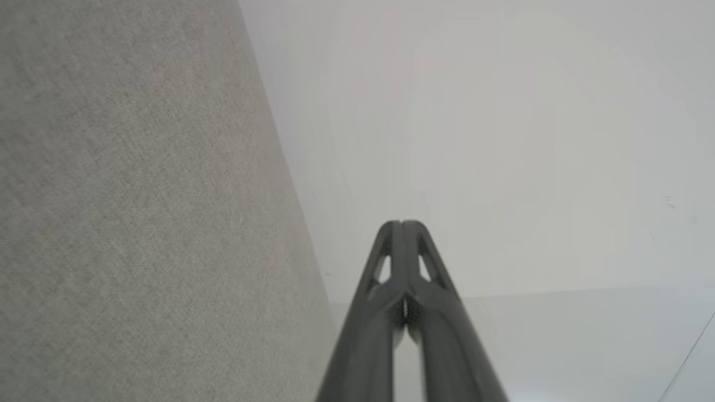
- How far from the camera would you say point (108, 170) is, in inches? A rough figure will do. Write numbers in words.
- seven inches
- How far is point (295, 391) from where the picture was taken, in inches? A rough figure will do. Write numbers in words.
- sixteen inches
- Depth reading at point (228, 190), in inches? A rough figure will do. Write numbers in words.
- twelve inches
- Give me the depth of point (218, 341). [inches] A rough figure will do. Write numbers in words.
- eleven inches
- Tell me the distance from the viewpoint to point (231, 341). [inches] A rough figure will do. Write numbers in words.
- eleven inches
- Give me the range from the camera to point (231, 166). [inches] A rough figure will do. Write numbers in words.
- twelve inches
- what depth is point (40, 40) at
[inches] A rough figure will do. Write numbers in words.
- six inches
